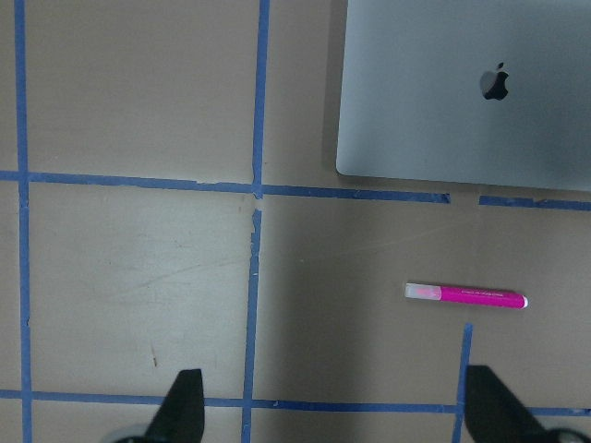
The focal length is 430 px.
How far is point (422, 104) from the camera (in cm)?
43.7
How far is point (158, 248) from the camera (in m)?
0.46
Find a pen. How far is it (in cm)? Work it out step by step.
Pixel: (466, 296)
Edges: (404, 289), (527, 301)
Span in the image = √((527 - 404)² + (301 - 289)²) = 124 px
Real span ≈ 13.5 cm
Distance from the camera = focal length · real span / span in the image = 430 · 13.5 / 124 = 46.8 cm
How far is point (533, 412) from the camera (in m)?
0.49
